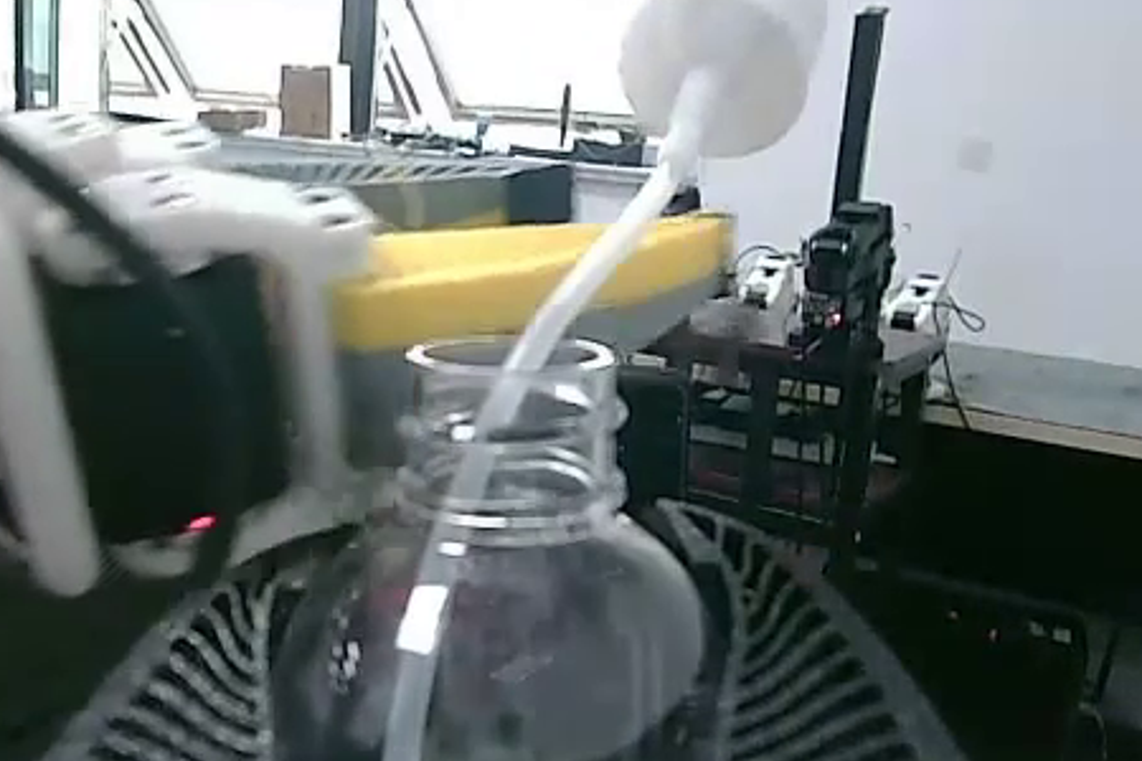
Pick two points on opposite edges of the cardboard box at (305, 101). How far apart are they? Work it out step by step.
True size ≈ 17.2 cm
Edges: (280, 101), (348, 101)
Apparent size = 348 - 280 = 68 px
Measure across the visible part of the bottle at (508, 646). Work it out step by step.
True size ≈ 4.0 cm
Edges: (282, 646), (716, 646)
Apparent size = 716 - 282 = 434 px
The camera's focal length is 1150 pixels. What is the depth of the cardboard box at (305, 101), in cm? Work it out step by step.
Distance = focal length * true size / apparent size = 1150 * 17.2 / 68 = 290.9 cm
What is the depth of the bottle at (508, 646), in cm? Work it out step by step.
Distance = focal length * true size / apparent size = 1150 * 4.0 / 434 = 10.6 cm
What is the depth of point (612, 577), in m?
0.107
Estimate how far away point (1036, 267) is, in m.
1.962
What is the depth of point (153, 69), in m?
3.311
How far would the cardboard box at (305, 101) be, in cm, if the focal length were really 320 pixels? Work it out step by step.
Distance = focal length * true size / apparent size = 320 * 17.2 / 68 = 80.9 cm
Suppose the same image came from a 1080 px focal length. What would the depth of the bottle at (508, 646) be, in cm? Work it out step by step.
Distance = focal length * true size / apparent size = 1080 * 4.0 / 434 = 10.0 cm
